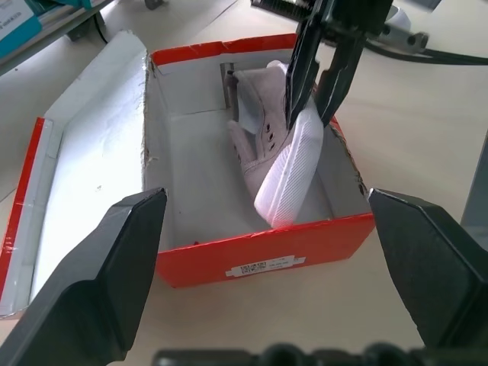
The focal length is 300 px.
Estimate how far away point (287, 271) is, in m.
0.23
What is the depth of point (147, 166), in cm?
19.5
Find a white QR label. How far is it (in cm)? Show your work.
Location: (288, 261)
Edges: (225, 274), (305, 258)
Apparent span = √((305 - 225)² + (274 - 258)²) = 82 px
Actual span ≈ 5.8 cm
Depth = focal length × actual span / apparent span = 300 × 5.8 / 82 = 21.2 cm
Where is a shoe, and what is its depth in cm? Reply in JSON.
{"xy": [278, 158], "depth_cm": 19.6}
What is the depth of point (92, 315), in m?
0.06
